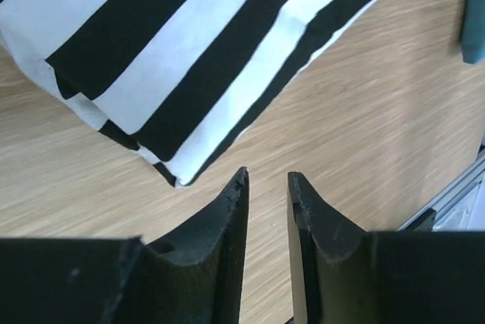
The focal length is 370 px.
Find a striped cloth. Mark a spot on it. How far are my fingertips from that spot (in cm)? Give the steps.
Where the fingertips would meet: pixel (269, 176), depth: about 14.9 cm
Striped cloth: pixel (164, 16), depth: about 14.9 cm
Forward = object depth - fingertip depth = 14.9 - 14.9 = 0.0 cm
Right of the fingertips: about -4.2 cm
Down from the fingertips: about -6.4 cm
Straight-line distance = sqrt(forward^2 + right^2 + down^2) = sqrt(0.0^2 + (-4.2)^2 + (-6.4)^2) = 7.7 cm
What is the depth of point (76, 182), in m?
0.177
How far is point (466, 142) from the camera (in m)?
0.568
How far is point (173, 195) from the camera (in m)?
0.220
